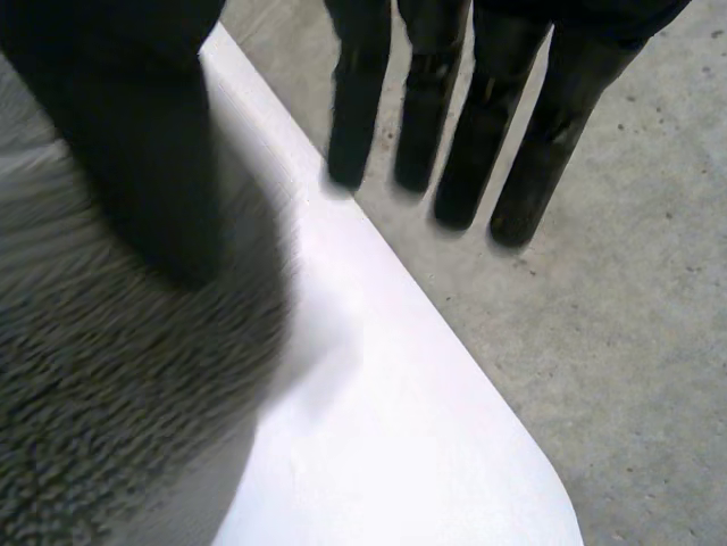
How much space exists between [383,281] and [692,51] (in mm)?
362

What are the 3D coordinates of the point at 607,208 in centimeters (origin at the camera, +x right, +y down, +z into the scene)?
(25.3, -6.2, 45.5)

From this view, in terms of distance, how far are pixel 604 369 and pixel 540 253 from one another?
14.4cm

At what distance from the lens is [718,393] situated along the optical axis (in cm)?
45.4

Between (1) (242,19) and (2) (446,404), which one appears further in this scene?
(1) (242,19)

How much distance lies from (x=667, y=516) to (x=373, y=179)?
495 millimetres

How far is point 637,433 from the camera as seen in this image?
0.481 m

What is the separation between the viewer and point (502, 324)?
50.3 cm

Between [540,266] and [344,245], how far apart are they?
215mm

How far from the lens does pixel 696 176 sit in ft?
1.408

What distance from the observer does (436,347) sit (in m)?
0.468

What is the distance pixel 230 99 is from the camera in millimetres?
427

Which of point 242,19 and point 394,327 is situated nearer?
point 394,327

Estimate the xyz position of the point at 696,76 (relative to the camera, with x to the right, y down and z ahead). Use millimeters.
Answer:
(317, -181, 417)

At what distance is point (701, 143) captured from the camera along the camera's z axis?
0.424 metres

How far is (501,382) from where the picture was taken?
0.513m

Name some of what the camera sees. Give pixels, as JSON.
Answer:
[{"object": "towel", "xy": [103, 388]}]
